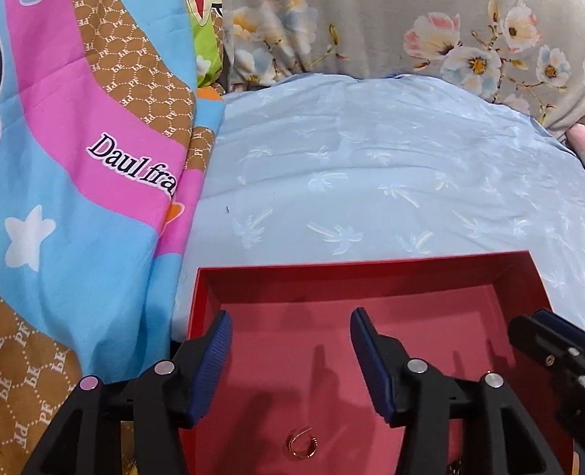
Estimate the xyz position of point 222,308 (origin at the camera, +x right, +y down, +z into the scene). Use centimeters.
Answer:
(-5.0, 5.1, 18.7)

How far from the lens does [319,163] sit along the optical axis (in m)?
0.349

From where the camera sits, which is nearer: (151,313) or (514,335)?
(514,335)

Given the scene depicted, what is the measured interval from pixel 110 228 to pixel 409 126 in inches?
21.62

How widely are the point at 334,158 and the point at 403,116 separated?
0.325 m

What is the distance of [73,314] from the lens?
13.8 cm

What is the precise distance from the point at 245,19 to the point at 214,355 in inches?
35.22

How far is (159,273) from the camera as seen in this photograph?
20.1cm

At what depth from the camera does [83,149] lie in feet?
0.703

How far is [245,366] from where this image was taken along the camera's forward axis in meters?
0.162

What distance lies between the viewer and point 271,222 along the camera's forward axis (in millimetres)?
261

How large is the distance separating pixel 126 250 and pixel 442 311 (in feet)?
0.822

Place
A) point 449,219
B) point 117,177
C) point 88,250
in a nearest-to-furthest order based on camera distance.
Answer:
point 88,250 → point 117,177 → point 449,219

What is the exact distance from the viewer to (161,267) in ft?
0.671

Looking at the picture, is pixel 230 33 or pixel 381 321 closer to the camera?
pixel 381 321

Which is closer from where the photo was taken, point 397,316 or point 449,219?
point 397,316

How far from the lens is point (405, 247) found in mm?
241

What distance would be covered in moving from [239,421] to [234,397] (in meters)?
0.017

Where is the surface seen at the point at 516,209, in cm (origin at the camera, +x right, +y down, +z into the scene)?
(32.1, -4.3, 29.2)

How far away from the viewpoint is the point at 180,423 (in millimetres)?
61

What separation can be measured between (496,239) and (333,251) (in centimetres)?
19.4

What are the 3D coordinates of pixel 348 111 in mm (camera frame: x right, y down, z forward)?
(122, -274, 541)

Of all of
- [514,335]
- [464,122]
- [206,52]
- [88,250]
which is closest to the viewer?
[514,335]
